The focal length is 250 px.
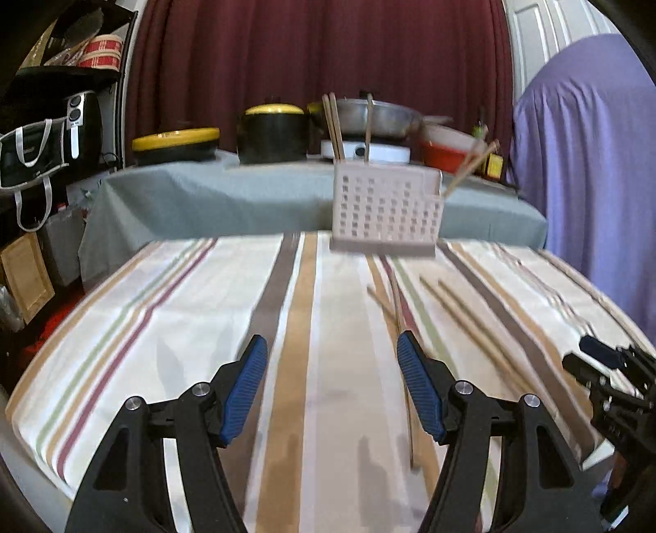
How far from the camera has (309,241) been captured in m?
0.443

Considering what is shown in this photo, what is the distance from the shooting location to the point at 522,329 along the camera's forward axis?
9.49 inches

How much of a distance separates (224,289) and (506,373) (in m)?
0.333

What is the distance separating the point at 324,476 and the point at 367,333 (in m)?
0.145

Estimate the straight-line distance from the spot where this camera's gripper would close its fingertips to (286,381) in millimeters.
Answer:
82

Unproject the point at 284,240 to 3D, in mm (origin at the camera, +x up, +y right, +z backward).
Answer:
(65, -85, -447)

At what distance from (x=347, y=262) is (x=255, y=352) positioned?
0.290 metres

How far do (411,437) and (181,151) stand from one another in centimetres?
75.4

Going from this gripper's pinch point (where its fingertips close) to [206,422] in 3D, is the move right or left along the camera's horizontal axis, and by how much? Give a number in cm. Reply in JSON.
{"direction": "left", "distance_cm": 3.6}

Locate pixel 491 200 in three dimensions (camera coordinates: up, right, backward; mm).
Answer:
(203, 431, -555)

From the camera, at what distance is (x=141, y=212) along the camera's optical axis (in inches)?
20.46

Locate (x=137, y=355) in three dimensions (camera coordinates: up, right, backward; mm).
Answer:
(-77, -189, -183)

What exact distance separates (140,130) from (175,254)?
0.898 meters

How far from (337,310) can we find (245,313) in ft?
0.330

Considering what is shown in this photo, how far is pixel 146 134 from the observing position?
0.750 metres

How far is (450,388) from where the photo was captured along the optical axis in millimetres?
72

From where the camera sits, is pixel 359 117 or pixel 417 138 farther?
pixel 417 138

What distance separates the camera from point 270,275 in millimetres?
334

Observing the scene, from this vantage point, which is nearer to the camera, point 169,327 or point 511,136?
point 169,327

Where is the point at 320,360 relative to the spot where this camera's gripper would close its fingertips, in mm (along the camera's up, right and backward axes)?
(-37, -9, -77)

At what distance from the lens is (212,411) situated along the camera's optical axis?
6.3cm

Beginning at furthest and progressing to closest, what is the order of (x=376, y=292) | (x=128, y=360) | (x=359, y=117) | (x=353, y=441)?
(x=359, y=117)
(x=376, y=292)
(x=128, y=360)
(x=353, y=441)

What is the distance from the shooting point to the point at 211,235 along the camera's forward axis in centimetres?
54.4

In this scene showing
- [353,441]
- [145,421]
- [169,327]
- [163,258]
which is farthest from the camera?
[163,258]

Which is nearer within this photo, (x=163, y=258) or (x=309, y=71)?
(x=163, y=258)

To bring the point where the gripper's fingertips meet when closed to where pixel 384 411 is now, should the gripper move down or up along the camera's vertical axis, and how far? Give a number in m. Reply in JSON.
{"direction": "down", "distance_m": 0.065}

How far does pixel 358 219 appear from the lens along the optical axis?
1.261ft
